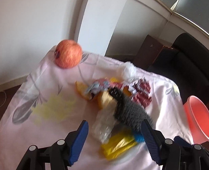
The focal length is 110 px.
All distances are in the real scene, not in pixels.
The point at column 138, row 58 lies at a distance from the point at column 168, row 50 of about 0.29 m.
The depth of the point at column 117, row 135 is 0.17 m.
The point at column 52, row 102 appears at a camera distance of 0.20 m.
The distance from the camera to the point at column 30, row 50 is 0.61 m.
The distance of the point at column 117, row 135 from the point at column 187, row 49 is about 1.26 m.
Subtracting the depth of the point at column 41, row 114 from that of the point at column 168, row 50 gives 0.60 m.
The distance from the camera to the point at column 138, row 58 is 0.90 m.
The depth of the point at column 187, row 49 is 0.88 m.
